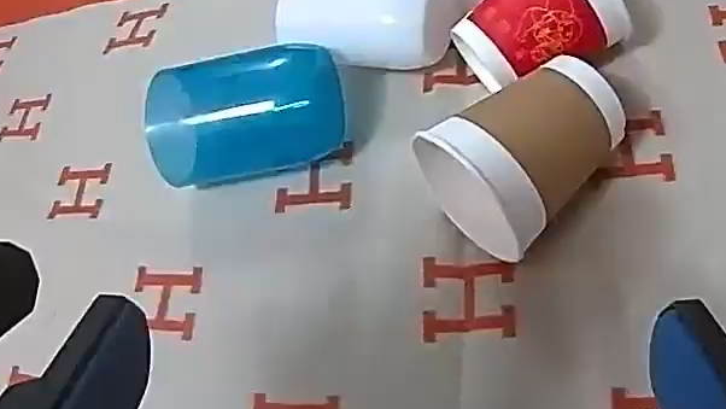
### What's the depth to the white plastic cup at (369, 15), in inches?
16.7 in

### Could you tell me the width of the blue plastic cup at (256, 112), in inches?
2.8 in

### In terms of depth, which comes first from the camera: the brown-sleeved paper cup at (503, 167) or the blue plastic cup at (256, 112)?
The brown-sleeved paper cup

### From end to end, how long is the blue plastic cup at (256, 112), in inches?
4.6 in

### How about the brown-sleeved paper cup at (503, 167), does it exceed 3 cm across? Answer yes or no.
Yes

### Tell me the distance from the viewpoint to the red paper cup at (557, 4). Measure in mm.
381 mm

